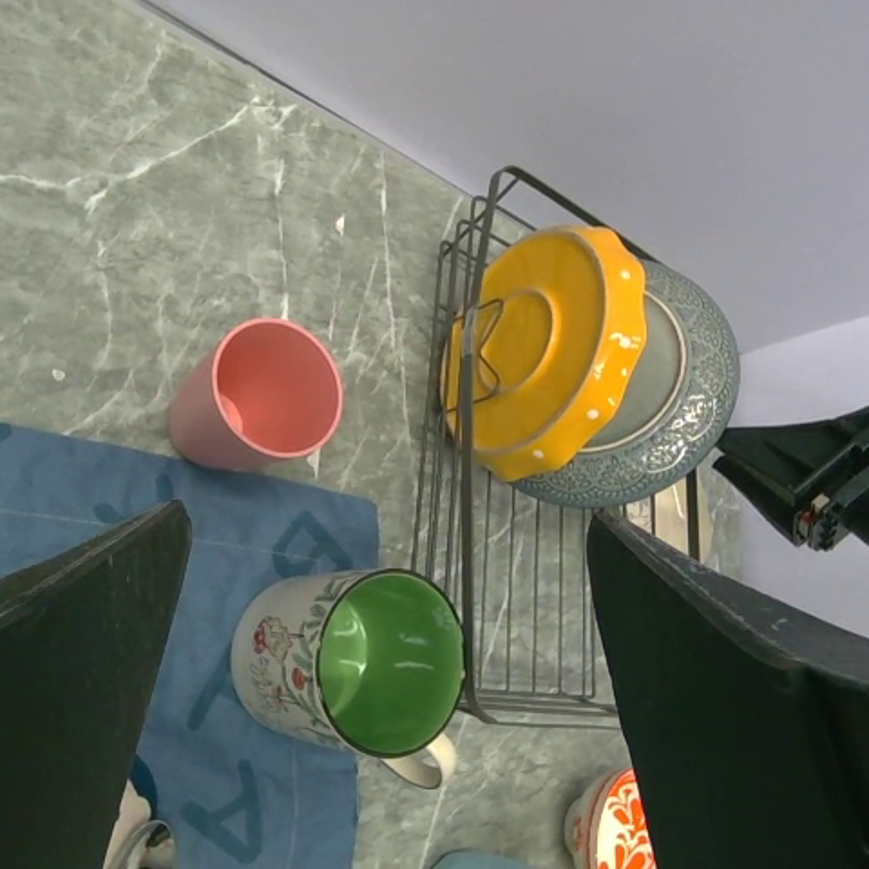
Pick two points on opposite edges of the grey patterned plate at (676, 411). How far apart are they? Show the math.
Real size ≈ 16.8 cm
Opposite edges: (588, 507), (710, 299)
Apparent size = √((710 - 588)² + (507 - 299)²) = 241 px
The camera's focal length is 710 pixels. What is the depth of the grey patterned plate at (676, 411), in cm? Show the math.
Depth = focal length · real size / apparent size = 710 · 16.8 / 241 = 49.5 cm
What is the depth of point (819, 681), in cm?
6.4
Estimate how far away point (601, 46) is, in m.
0.52
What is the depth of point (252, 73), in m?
0.55
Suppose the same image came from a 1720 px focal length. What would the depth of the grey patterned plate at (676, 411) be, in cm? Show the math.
Depth = focal length · real size / apparent size = 1720 · 16.8 / 241 = 119.9 cm
